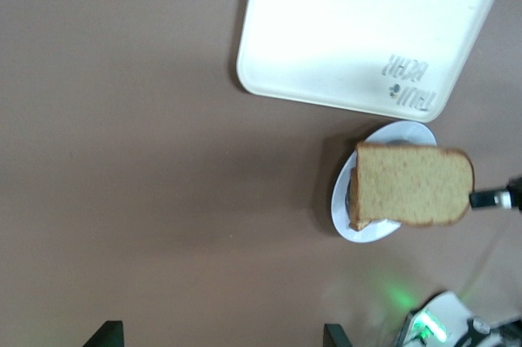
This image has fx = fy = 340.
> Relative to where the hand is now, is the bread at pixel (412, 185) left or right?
Right, judging by the image.
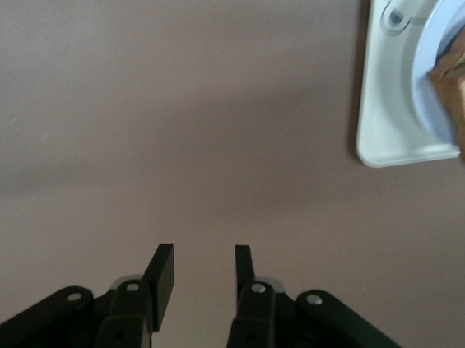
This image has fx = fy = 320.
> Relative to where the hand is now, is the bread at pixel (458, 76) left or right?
Right, judging by the image.
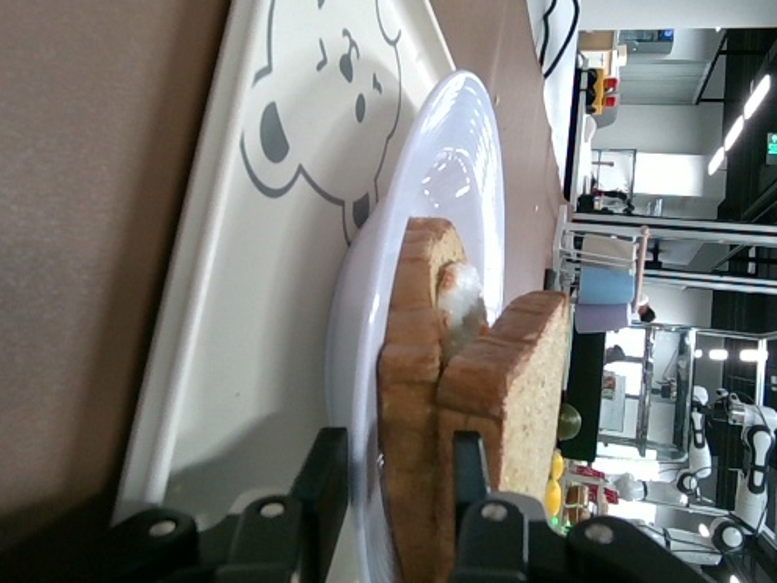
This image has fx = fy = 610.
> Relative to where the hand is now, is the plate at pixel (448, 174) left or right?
Right, judging by the image.
